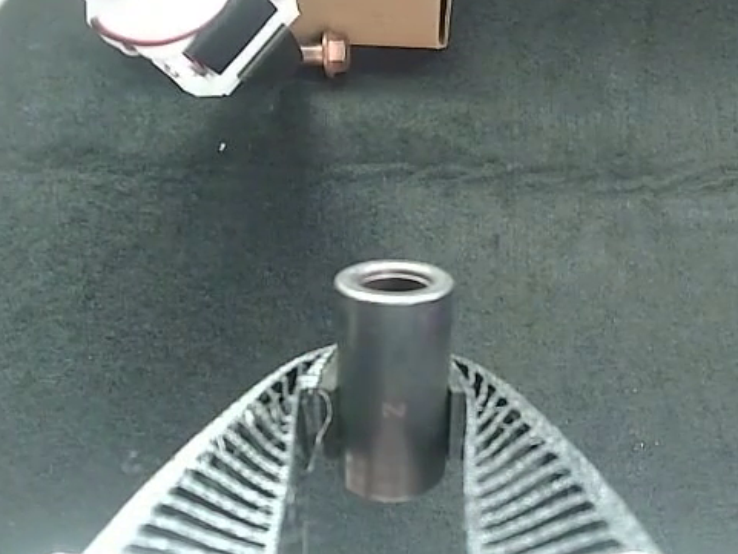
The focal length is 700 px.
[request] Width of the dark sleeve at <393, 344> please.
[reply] 1.9 cm
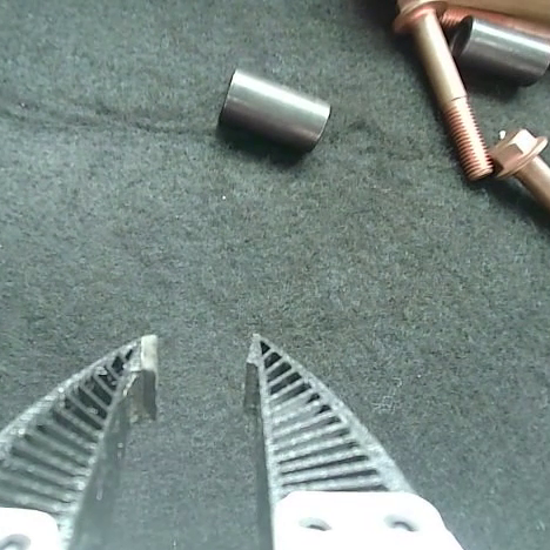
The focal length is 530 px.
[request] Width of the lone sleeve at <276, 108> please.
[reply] 1.7 cm
